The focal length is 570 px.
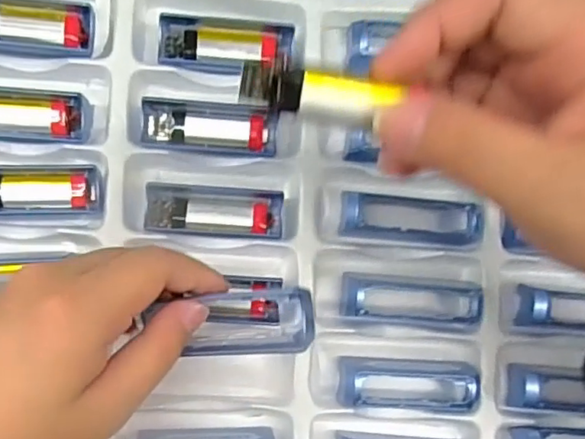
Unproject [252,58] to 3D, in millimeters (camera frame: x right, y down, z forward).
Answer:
(-25, -93, 359)

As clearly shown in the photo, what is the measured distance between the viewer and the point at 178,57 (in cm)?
35.1

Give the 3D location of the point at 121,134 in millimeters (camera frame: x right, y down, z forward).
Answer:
(-99, -47, 333)

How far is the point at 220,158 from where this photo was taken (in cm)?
34.9

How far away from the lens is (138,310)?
222mm

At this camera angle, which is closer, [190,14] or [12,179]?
[12,179]

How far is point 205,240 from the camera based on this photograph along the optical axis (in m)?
0.332

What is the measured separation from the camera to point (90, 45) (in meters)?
0.340

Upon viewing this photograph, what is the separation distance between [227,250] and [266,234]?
24 mm

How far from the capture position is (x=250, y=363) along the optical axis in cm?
33.4

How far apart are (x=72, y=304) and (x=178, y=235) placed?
0.127m

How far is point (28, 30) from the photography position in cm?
33.8

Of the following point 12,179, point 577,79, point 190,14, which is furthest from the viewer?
point 190,14

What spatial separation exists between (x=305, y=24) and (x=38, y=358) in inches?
10.09

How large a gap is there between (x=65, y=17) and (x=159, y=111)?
0.075 metres

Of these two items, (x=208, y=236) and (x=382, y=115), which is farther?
(x=208, y=236)

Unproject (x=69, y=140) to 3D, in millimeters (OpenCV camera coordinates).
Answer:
(-128, -44, 329)

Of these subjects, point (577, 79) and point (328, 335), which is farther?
point (328, 335)

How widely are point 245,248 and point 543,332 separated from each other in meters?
0.187

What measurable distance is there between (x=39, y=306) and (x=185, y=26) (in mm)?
210

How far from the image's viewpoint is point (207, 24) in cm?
35.5

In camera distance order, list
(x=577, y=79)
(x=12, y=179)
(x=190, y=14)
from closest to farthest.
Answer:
(x=577, y=79) < (x=12, y=179) < (x=190, y=14)

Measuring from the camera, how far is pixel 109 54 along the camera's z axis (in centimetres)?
34.0
